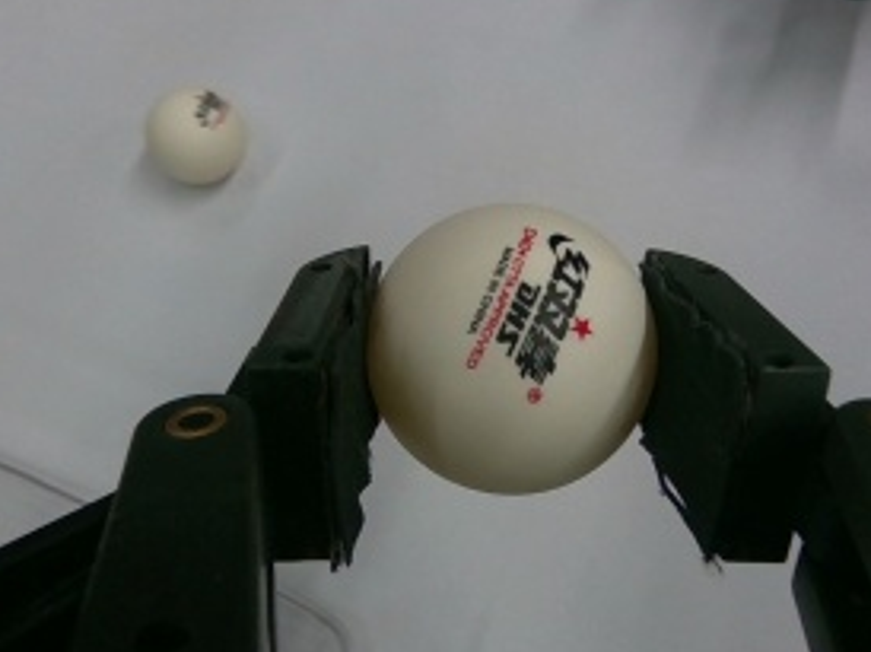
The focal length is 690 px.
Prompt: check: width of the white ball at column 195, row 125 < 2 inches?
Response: yes

